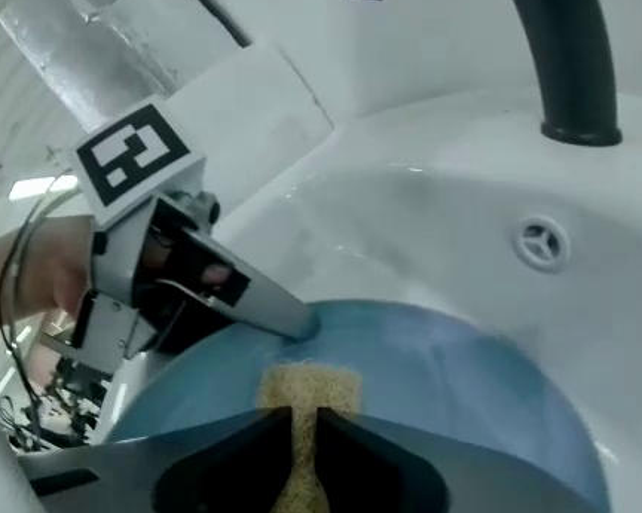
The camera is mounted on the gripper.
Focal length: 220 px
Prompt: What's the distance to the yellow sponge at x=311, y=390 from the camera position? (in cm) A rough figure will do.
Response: I'd say 11 centimetres.

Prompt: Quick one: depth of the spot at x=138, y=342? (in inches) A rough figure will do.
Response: 4 inches, roughly.

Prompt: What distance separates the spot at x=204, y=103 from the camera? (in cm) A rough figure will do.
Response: 34 centimetres from the camera.

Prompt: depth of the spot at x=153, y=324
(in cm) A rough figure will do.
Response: It's about 11 centimetres away.

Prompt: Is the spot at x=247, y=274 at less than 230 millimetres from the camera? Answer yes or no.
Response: Yes

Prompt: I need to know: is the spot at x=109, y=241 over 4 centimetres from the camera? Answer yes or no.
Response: Yes

